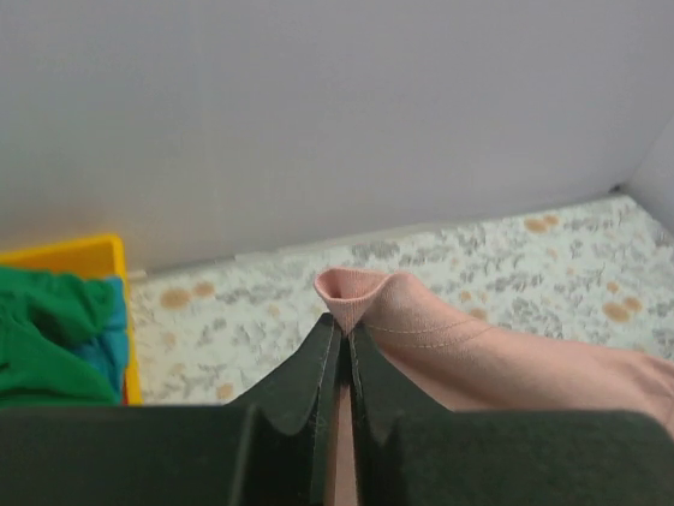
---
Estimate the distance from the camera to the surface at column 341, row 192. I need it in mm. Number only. 717
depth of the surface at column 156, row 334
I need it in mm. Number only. 605
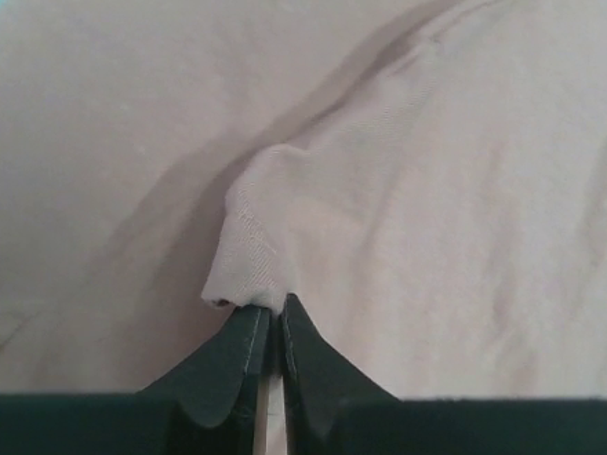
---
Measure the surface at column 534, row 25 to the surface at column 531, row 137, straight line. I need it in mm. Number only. 42
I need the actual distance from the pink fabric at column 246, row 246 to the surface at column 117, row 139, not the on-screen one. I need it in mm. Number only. 48
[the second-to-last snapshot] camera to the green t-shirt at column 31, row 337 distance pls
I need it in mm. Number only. 414
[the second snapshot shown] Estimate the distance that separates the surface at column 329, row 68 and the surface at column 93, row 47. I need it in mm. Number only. 74
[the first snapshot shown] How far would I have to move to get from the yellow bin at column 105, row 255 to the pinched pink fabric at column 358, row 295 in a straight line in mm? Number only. 574
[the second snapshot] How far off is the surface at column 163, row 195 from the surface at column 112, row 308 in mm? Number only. 38
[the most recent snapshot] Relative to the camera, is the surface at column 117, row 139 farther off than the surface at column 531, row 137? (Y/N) N
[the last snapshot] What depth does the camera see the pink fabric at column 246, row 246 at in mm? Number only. 162
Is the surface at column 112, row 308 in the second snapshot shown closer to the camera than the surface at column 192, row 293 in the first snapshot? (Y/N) Y
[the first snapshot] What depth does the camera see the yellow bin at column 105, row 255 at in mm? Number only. 631
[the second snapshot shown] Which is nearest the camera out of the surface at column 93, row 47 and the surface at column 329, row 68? surface at column 93, row 47
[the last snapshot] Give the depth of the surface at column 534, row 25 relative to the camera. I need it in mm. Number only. 208
